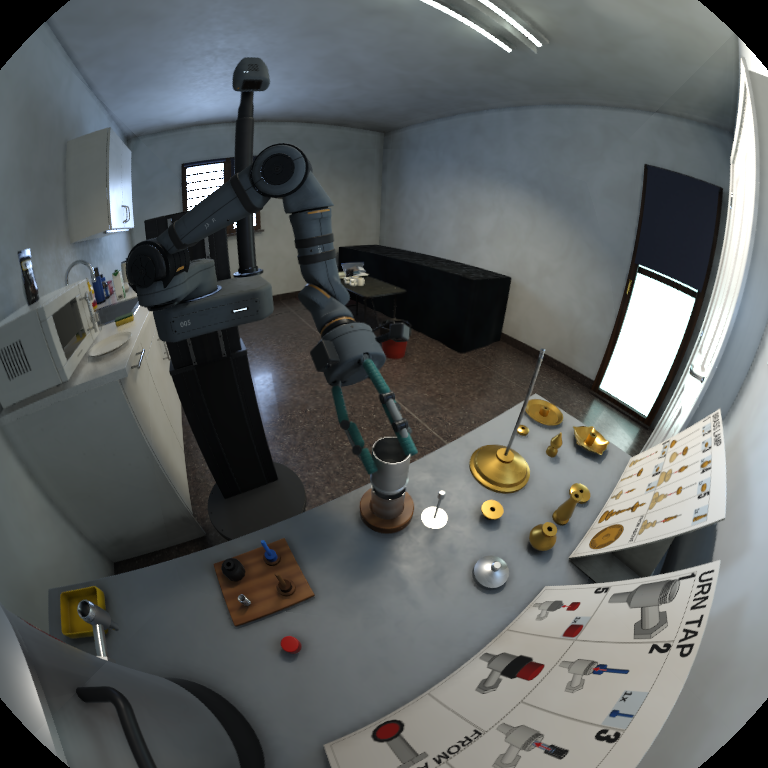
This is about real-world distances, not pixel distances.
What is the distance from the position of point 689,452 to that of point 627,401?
7.716 feet

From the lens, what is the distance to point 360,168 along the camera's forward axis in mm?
3766

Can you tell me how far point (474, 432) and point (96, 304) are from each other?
91.52 inches

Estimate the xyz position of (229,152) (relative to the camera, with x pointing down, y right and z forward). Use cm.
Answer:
(-298.4, -199.1, 267.2)

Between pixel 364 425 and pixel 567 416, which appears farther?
pixel 364 425

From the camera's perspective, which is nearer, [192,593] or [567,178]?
[192,593]

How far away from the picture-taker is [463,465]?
0.63m

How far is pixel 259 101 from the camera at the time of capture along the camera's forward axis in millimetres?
1988

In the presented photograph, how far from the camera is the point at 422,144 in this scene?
312.6 cm

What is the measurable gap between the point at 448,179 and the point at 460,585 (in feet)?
12.99

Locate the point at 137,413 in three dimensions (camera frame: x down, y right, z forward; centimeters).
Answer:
(10.2, -85.4, 78.7)

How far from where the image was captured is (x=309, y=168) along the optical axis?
370 mm

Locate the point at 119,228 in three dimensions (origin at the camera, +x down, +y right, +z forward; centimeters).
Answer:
(-110.2, -187.4, 131.8)

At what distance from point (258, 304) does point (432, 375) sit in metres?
1.99

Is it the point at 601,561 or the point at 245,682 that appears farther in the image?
the point at 601,561

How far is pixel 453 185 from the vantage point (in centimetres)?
302.8

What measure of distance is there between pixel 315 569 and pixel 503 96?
3.58m

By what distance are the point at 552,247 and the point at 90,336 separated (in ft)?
11.12

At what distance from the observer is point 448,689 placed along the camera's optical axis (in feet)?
0.76

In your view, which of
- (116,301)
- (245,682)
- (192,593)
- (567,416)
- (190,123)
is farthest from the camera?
(190,123)

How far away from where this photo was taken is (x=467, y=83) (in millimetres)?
1647

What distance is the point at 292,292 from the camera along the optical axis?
4.23 metres

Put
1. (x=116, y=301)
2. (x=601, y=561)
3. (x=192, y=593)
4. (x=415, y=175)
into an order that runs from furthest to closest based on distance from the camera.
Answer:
(x=415, y=175)
(x=116, y=301)
(x=601, y=561)
(x=192, y=593)
